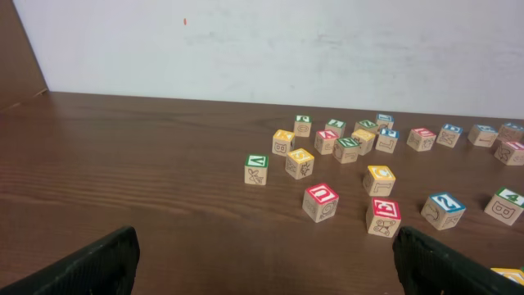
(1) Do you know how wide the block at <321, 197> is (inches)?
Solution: approximately 1.8 in
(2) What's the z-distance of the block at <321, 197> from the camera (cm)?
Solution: approximately 31.4 cm
